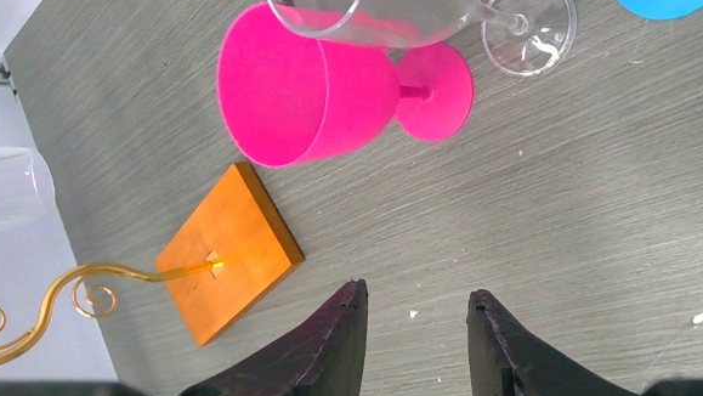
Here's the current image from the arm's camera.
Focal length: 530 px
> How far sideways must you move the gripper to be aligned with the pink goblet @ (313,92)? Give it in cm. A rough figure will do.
7cm to the left to line up with the pink goblet @ (313,92).
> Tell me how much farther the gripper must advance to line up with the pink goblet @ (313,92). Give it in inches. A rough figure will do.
7in from the fingertips.
